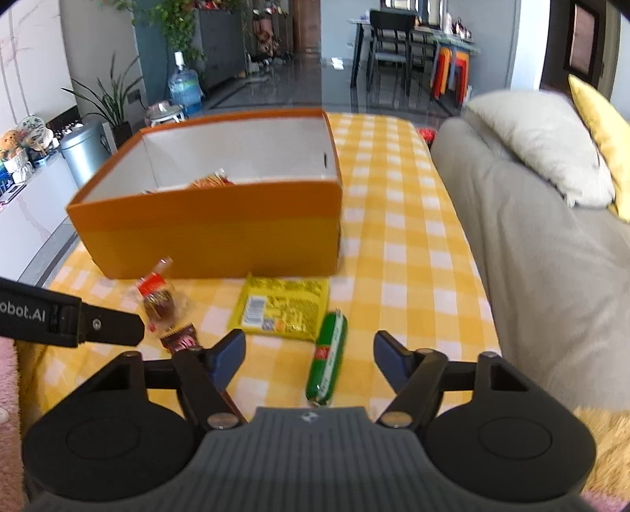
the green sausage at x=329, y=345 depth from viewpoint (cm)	23.5
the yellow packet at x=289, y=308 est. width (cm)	8.5
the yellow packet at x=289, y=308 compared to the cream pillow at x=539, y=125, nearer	yellow packet
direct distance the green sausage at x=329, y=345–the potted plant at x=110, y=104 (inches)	79.2
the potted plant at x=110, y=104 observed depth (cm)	133.3
